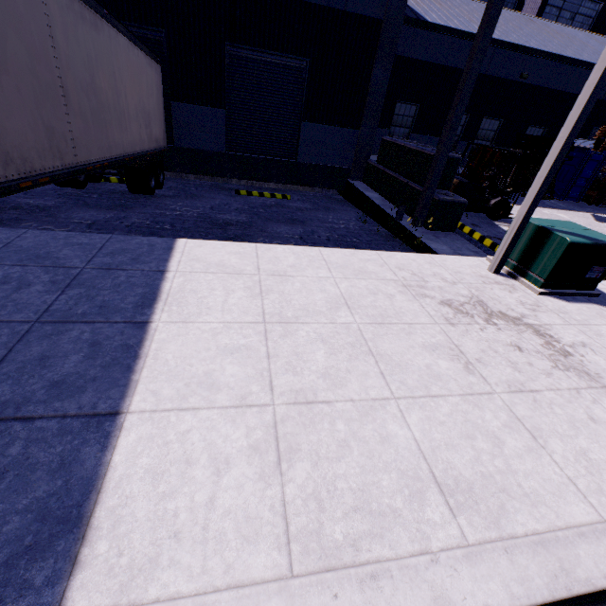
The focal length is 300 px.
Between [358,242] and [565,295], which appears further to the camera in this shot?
[358,242]

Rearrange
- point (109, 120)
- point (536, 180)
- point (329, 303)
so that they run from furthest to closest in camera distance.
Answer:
1. point (109, 120)
2. point (536, 180)
3. point (329, 303)

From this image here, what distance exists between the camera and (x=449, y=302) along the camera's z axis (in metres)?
4.99

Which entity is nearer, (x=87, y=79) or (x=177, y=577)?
(x=177, y=577)

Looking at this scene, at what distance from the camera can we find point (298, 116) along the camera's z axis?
12.4 meters

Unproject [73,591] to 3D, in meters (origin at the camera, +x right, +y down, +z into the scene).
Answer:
(-1.26, 1.58, 1.66)

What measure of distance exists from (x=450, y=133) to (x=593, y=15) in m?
23.9

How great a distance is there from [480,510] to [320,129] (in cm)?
1351

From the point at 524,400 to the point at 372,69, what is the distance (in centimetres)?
1308

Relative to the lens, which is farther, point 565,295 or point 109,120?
point 109,120

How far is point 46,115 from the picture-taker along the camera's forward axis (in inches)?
171

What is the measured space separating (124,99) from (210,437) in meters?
8.40

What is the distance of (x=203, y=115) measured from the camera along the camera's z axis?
38.1ft

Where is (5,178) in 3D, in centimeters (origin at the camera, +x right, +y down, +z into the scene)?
(-352, -147, 358)

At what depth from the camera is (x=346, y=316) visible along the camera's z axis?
13.9ft

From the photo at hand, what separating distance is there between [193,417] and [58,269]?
3253mm

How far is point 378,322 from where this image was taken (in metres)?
4.22

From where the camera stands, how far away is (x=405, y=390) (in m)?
3.23

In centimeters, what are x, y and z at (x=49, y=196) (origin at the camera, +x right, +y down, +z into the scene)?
(-711, -299, 851)

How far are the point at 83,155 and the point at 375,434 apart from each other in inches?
256

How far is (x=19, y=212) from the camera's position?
7.10m

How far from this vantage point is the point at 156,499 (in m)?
2.08

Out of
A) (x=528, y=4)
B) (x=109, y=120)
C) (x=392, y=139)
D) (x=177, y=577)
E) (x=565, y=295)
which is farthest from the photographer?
(x=528, y=4)
